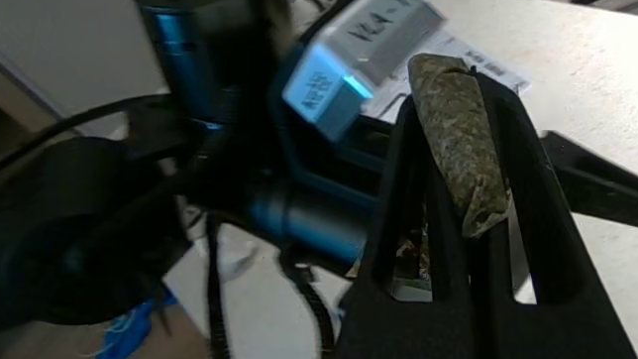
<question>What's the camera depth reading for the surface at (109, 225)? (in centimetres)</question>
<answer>27.3 centimetres.</answer>
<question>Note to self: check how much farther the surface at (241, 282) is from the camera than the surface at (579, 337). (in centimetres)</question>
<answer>69.7 centimetres.</answer>
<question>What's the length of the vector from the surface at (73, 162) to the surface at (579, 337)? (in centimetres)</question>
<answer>24.9 centimetres.</answer>
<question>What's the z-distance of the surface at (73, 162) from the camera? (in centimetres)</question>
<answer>28.5 centimetres.</answer>
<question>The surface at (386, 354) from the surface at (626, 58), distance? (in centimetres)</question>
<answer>68.4 centimetres.</answer>
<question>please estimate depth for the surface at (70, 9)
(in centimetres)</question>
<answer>219.5 centimetres.</answer>
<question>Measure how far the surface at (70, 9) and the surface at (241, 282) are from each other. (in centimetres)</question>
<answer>173.4 centimetres.</answer>
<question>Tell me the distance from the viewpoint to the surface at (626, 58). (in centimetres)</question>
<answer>65.7 centimetres.</answer>
